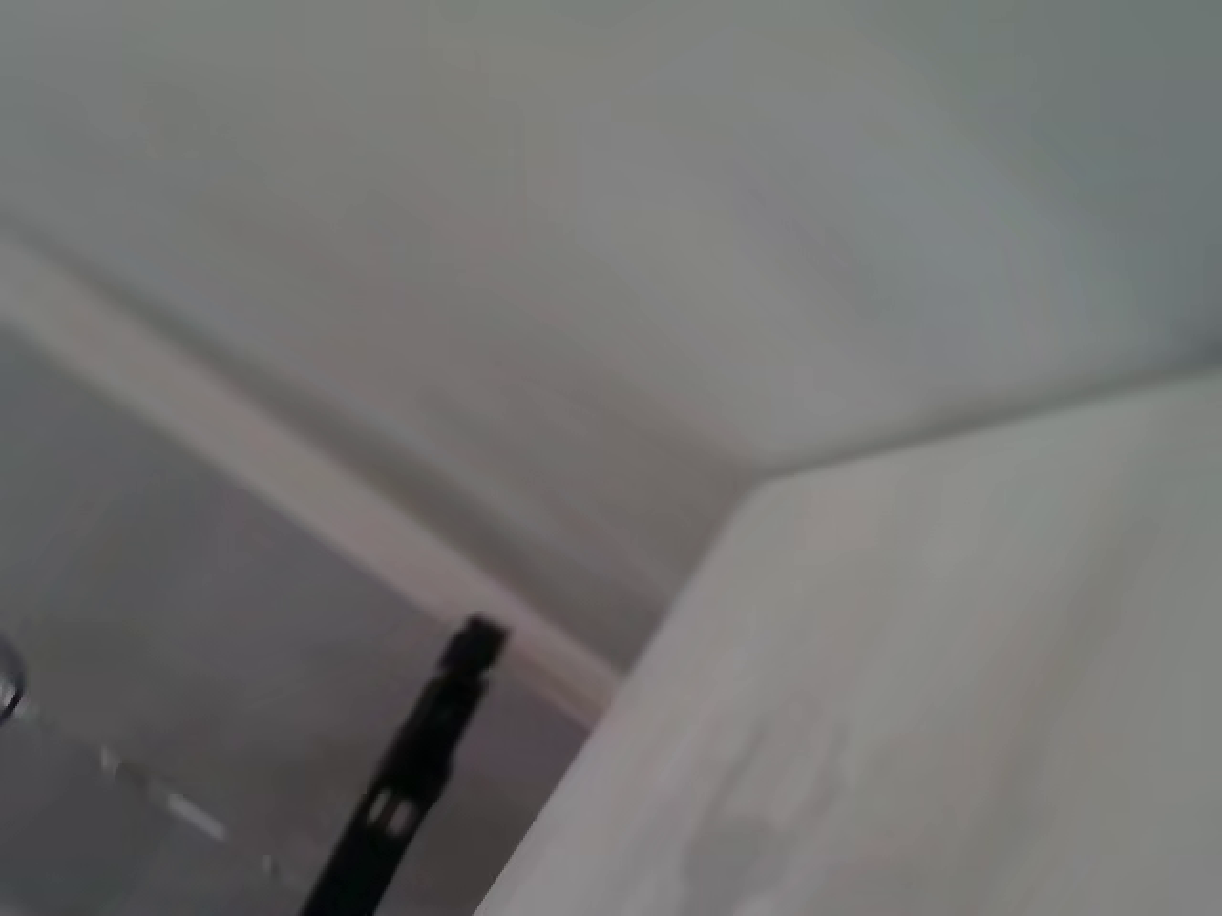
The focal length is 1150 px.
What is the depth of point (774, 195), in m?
0.546
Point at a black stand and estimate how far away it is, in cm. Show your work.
Location: (413, 773)
Edges: (382, 761), (439, 792)
Apparent size = √((439 - 382)² + (792 - 761)²) = 65 px
Actual size ≈ 2.1 cm
Distance from the camera = focal length × actual size / apparent size = 1150 × 2.1 / 65 = 37.2 cm
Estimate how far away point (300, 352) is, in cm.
113.7
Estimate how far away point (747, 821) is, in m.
0.517
